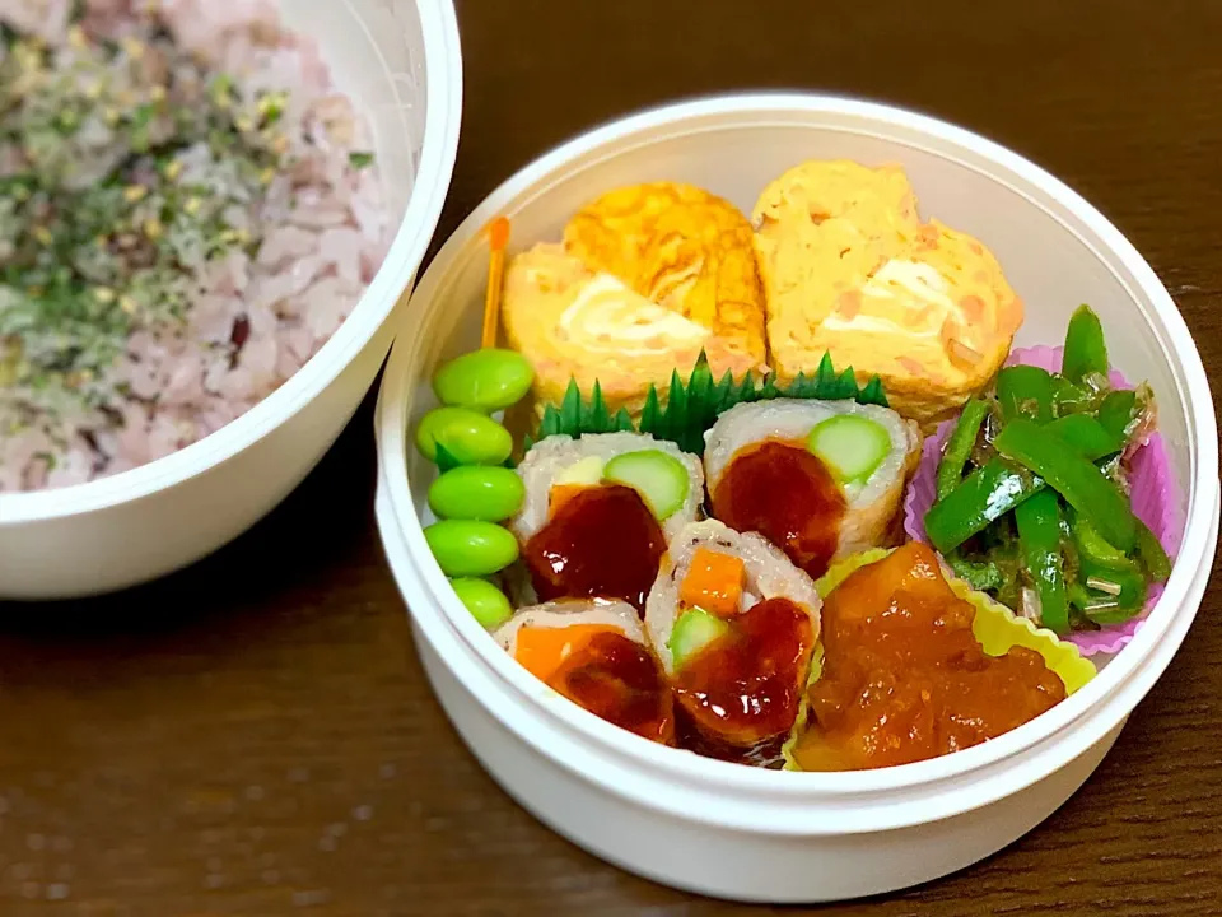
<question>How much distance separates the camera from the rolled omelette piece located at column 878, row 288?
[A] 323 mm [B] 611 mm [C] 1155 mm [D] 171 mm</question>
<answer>[A] 323 mm</answer>
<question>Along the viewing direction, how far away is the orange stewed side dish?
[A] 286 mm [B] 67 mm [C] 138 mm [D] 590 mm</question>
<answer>[A] 286 mm</answer>
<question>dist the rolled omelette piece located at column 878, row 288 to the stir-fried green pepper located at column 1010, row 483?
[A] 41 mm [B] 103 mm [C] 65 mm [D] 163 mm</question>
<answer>[A] 41 mm</answer>
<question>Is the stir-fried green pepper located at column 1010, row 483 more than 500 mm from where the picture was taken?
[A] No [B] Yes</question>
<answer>[A] No</answer>
